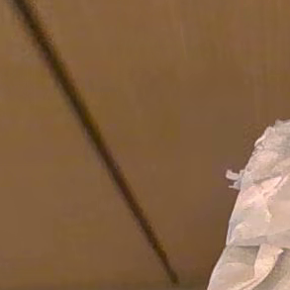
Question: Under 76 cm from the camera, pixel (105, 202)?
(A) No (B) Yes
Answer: B

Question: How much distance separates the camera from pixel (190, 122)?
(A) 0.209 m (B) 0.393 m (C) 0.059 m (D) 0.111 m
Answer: B

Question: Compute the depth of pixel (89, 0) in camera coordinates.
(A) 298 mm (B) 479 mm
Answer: A

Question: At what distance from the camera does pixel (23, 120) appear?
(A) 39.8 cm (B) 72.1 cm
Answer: A

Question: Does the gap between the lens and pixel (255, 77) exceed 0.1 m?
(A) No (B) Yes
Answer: B

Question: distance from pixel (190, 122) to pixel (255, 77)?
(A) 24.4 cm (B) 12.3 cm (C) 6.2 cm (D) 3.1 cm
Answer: C

